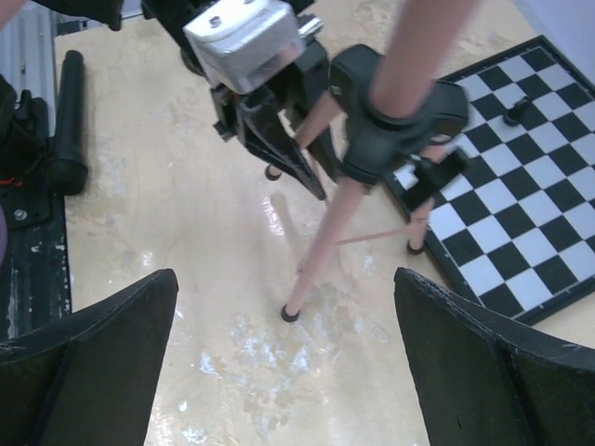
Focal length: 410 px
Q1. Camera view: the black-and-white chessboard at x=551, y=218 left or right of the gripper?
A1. Right.

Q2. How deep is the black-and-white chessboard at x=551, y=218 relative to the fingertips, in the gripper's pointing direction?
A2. 24 centimetres.

